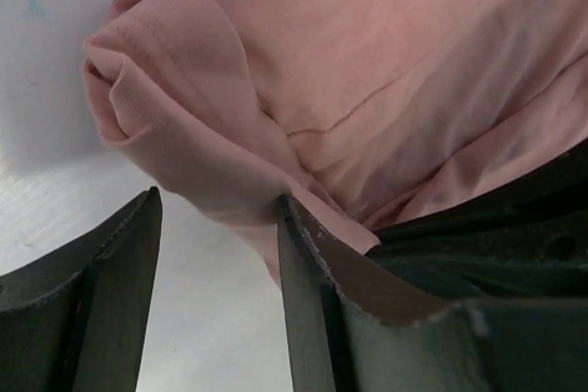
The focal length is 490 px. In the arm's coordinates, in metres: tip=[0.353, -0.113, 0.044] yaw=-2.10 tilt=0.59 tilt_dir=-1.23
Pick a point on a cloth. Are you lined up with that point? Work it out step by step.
Cloth: pixel (402, 24)
Where the gripper would land: (218, 204)
Error right in the picture ≈ 0.082 m
Error up in the picture ≈ 0.044 m
Picture right, in the arm's axes = (cos(yaw), sin(yaw)) = (cos(-2.10), sin(-2.10)) = (-0.505, -0.863)
Picture up, in the arm's axes = (-sin(yaw), cos(yaw)) = (0.863, -0.505)
Move = error right × picture right + error up × picture up = 0.082 × (-0.505, -0.863) + 0.044 × (0.863, -0.505) = (-0.003, -0.093) m
Target = tip + move = (0.353, -0.113) + (-0.003, -0.093) = (0.350, -0.206) m
Length of the move = √((-0.003)² + (-0.093)²) = 0.093 m
Lined up (within 0.02 m)? 0.093 ≥ 0.02, so no
